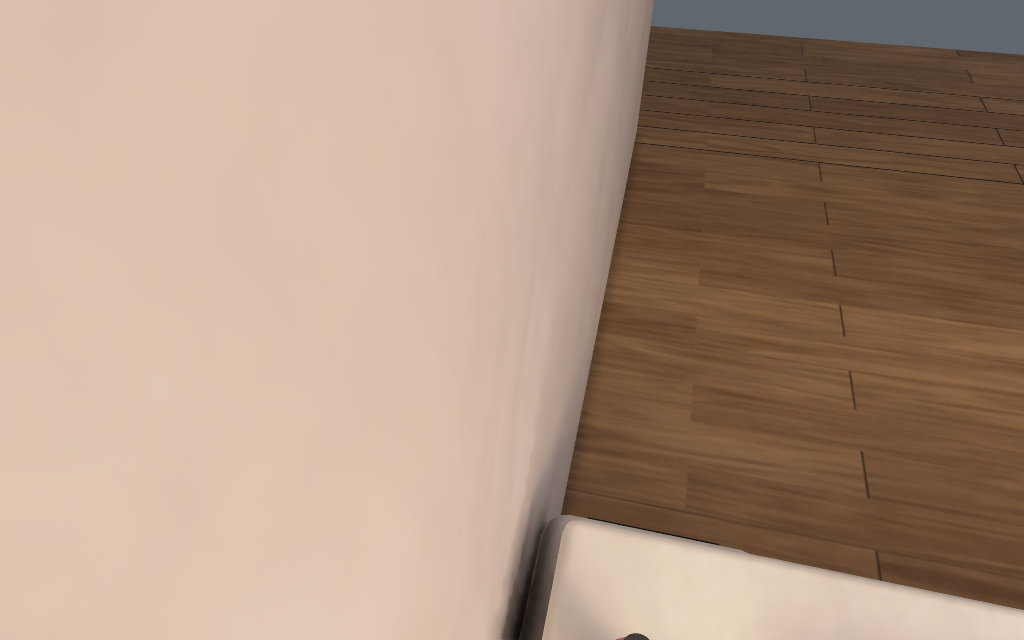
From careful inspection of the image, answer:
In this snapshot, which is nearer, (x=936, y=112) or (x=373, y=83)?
(x=373, y=83)

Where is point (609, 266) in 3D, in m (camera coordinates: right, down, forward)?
(0.330, -0.181, 2.251)

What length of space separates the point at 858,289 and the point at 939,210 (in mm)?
611

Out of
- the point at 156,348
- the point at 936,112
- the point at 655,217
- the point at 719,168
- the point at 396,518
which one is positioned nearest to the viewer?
the point at 156,348

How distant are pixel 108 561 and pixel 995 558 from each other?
6.371 ft

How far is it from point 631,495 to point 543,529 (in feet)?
1.89

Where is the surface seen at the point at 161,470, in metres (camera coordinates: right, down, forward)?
(-0.072, 0.031, 0.136)

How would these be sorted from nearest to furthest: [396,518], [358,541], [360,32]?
1. [360,32]
2. [358,541]
3. [396,518]

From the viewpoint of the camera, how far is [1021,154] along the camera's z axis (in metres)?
2.71

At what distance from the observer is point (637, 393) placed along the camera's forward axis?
6.257ft

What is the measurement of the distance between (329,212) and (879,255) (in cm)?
249.8

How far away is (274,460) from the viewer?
18.2 centimetres

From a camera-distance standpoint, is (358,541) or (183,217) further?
(358,541)

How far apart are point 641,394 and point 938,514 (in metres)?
0.78

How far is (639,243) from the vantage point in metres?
2.37

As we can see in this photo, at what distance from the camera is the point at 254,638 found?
18.6 cm

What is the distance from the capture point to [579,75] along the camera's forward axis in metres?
0.69

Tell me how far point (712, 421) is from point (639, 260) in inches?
26.94

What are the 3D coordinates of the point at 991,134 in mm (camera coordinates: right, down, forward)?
(2035, -787, 2821)

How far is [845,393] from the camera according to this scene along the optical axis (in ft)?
6.21

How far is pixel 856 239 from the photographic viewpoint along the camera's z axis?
236.1 centimetres

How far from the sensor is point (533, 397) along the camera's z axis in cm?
73.2
